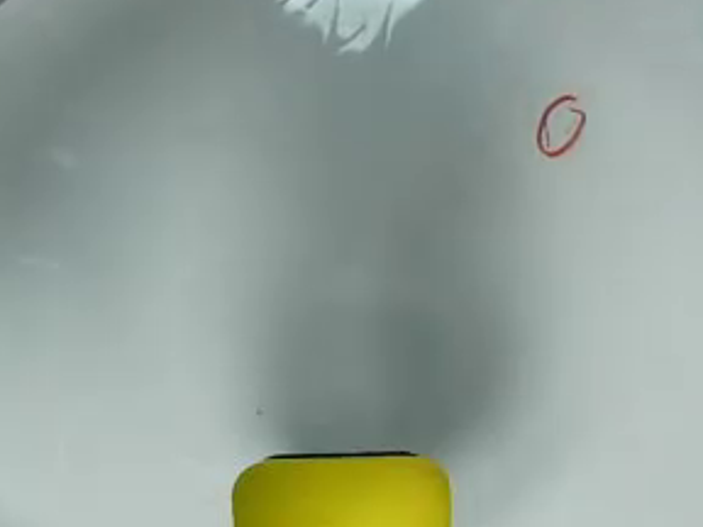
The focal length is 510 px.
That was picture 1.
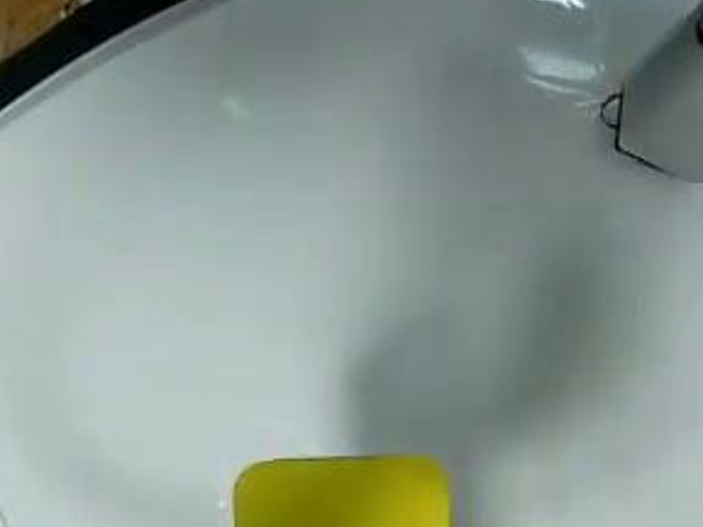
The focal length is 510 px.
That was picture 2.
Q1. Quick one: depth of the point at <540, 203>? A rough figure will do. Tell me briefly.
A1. Close to 21 cm.

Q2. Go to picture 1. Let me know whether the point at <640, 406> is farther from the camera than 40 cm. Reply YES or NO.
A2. NO

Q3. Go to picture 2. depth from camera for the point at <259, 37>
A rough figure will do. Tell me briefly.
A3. Depth: 24 cm.

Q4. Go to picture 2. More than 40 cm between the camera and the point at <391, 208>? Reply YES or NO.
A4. NO

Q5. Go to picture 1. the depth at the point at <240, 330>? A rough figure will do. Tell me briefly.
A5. Looks like 19 cm.

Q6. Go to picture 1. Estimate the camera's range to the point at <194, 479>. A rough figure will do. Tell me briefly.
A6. Somewhere near 17 cm.

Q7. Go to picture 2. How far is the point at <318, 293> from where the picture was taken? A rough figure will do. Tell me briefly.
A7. 20 cm from the camera.

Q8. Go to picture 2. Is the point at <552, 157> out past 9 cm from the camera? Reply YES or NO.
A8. YES

